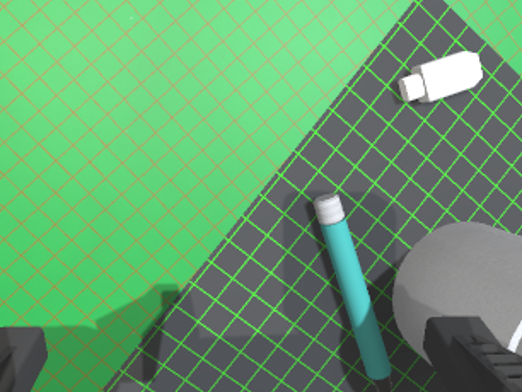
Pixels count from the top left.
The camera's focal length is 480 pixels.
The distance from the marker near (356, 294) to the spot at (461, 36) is 12.9 centimetres.
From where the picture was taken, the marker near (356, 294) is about 22.1 centimetres away.
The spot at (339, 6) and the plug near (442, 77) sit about 5.5 centimetres from each other.
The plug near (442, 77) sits 21.5 centimetres from the camera.
